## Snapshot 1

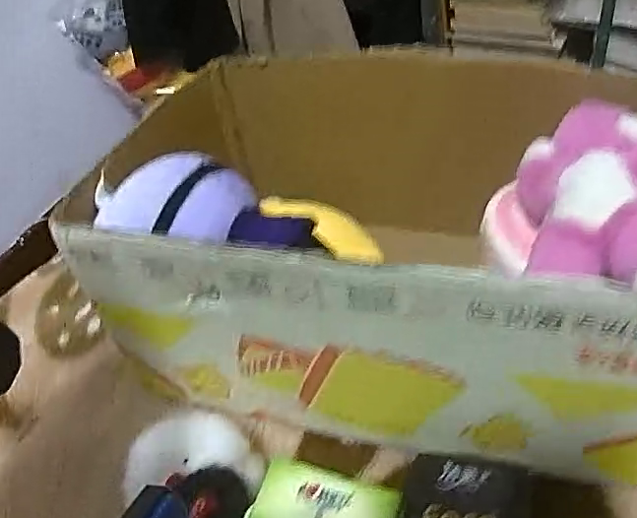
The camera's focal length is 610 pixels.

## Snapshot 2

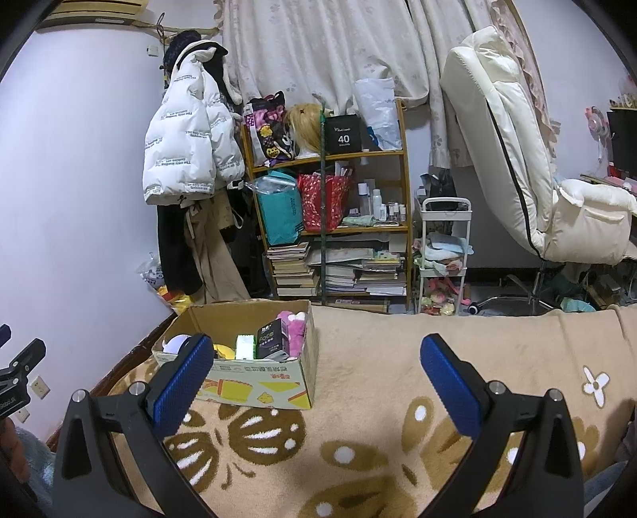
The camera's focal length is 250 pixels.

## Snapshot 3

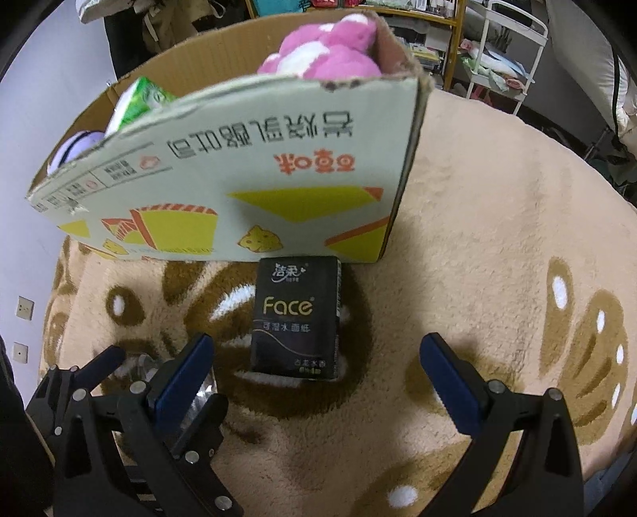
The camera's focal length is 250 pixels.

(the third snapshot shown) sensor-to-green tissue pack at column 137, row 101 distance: 7.1cm
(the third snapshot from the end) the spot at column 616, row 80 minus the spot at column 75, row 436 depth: -6.4cm
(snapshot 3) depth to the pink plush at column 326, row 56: 7.8cm
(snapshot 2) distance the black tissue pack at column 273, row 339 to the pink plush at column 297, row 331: 4.5cm
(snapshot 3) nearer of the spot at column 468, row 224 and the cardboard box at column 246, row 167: the cardboard box at column 246, row 167
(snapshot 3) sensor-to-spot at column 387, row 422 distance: 11.6cm
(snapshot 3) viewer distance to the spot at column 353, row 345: 13.2cm
